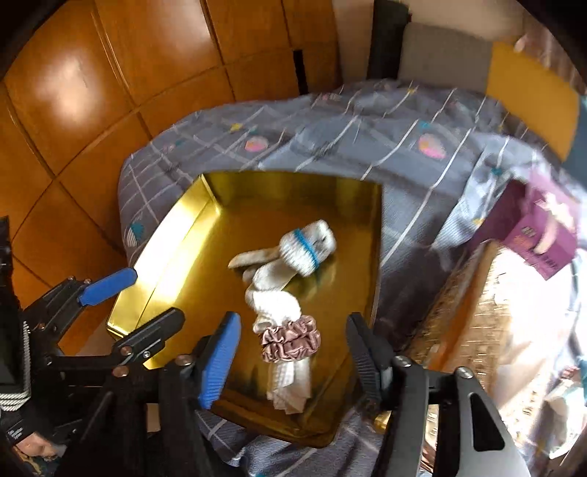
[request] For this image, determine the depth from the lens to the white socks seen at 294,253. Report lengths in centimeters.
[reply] roughly 22.1 cm
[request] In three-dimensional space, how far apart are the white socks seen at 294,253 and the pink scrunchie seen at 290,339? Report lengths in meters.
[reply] roughly 0.086 m
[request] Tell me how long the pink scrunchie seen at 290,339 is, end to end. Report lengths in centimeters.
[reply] roughly 5.0 cm
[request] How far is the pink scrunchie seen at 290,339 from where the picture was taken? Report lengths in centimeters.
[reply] roughly 16.9 cm
